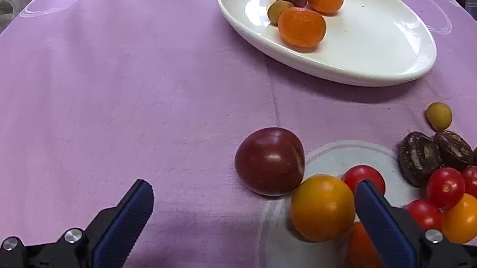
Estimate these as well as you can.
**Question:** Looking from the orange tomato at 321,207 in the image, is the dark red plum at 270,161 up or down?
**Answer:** up

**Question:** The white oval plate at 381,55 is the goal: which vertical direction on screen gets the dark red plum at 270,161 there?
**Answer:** up

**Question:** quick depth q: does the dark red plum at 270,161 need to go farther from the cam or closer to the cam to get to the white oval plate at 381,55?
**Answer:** farther

